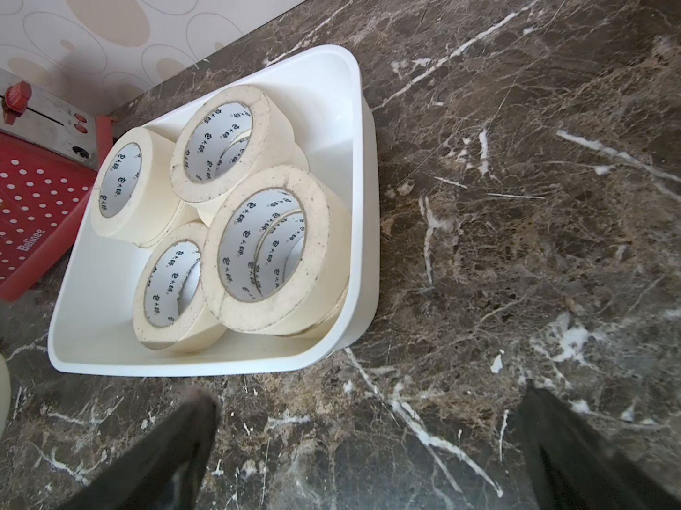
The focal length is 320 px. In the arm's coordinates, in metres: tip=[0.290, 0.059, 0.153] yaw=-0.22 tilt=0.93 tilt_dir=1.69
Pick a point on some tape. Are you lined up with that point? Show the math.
Tape: at (167, 277)
Where the gripper would land if it went straight down: (456, 386)
Offset right in the picture ≈ -0.285 m
Offset up in the picture ≈ 0.090 m
Picture right, in the arm's axes = (cos(yaw), sin(yaw)) = (cos(-0.22), sin(-0.22)) = (0.976, -0.218)
Picture up, in the arm's axes = (-sin(yaw), cos(yaw)) = (0.218, 0.976)
Move = offset right × picture right + offset up × picture up = -0.285 × (0.976, -0.218) + 0.090 × (0.218, 0.976) = (-0.259, 0.150) m
New position = tip + move = (0.290, 0.059) + (-0.259, 0.150) = (0.031, 0.209) m
Distance to move = √((-0.259)² + 0.150²) = 0.299 m
Lined up (within 0.02 m)? 0.299 ≥ 0.02, so no
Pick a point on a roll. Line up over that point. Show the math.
Roll: at (236, 138)
Where the gripper would land if it went straight down: (456, 386)
Offset right in the picture ≈ -0.198 m
Offset up in the picture ≈ 0.216 m
Picture right, in the arm's axes = (cos(yaw), sin(yaw)) = (cos(-0.22), sin(-0.22)) = (0.976, -0.218)
Picture up, in the arm's axes = (-sin(yaw), cos(yaw)) = (0.218, 0.976)
Move = offset right × picture right + offset up × picture up = -0.198 × (0.976, -0.218) + 0.216 × (0.218, 0.976) = (-0.146, 0.254) m
New position = tip + move = (0.290, 0.059) + (-0.146, 0.254) = (0.144, 0.313) m
Distance to move = √((-0.146)² + 0.254²) = 0.293 m
Already lined up (within 0.02 m)? 0.293 ≥ 0.02, so no
